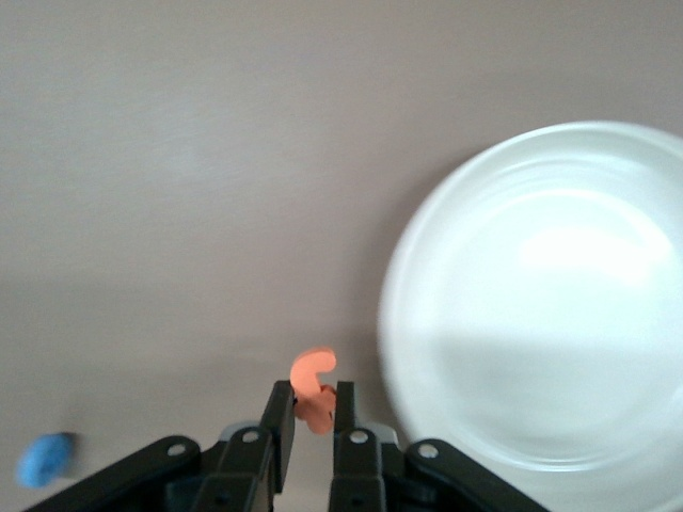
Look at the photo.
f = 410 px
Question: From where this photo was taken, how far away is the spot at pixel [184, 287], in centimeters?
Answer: It's roughly 22.4 centimeters from the lens.

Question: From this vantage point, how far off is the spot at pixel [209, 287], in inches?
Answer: Approximately 8.8 inches.

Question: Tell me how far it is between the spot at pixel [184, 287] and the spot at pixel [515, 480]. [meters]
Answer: ~0.204 meters

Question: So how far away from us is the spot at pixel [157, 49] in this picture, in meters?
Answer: That's 0.223 meters.

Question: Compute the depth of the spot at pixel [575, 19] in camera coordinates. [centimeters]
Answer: 22.3 centimeters.

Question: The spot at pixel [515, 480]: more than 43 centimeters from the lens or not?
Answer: no

